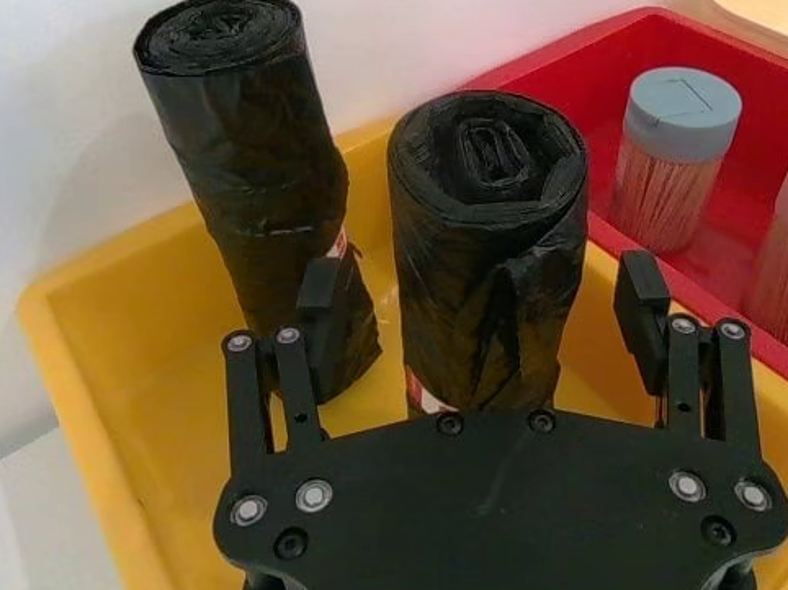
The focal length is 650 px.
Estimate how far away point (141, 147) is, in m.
0.24
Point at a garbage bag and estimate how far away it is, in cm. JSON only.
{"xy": [489, 255], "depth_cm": 12.4}
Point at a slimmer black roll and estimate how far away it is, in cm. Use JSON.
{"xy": [252, 143], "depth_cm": 17.8}
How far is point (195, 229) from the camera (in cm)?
25.9
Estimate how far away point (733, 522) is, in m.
0.10
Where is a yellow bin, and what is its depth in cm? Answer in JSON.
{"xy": [87, 321], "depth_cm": 24.7}
